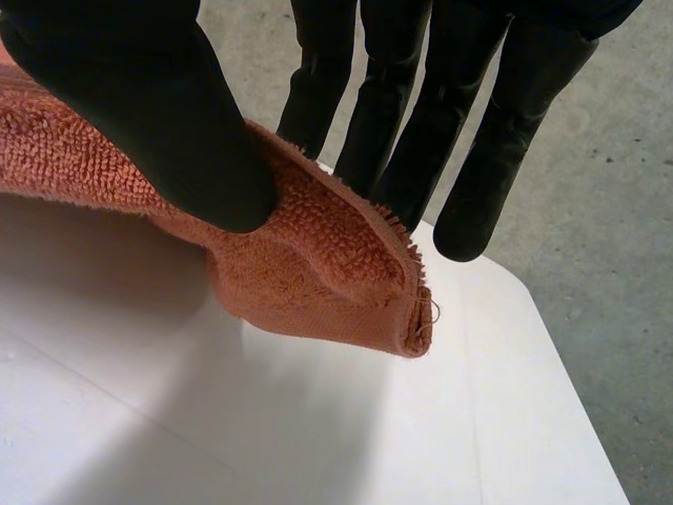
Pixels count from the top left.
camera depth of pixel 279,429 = 0.193 m.
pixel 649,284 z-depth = 0.620 m.
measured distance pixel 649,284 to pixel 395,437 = 0.597 m.
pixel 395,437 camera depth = 0.224 m.
